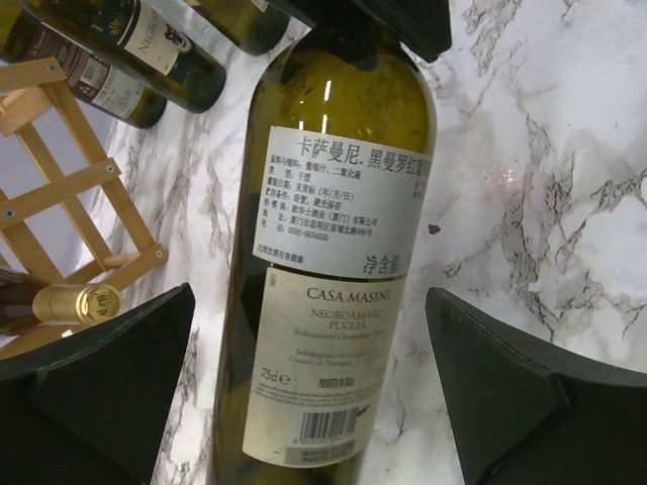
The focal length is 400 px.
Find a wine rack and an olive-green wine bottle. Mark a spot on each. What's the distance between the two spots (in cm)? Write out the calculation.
Wine rack: at (34, 88), depth ≈ 37.3 cm
Olive-green wine bottle: at (340, 143), depth ≈ 12.4 cm
Offset across the image ≈ 30.7 cm
Depth offset = 37.3 - 12.4 = 24.9 cm
Distance = sqrt(offset across the image^2 + depth offset^2) = sqrt(30.7^2 + 24.9^2) = 39.5 cm
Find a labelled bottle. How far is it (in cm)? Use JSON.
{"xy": [41, 312], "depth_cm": 27.8}
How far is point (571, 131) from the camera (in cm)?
24.6
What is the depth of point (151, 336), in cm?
11.4
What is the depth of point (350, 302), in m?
0.14
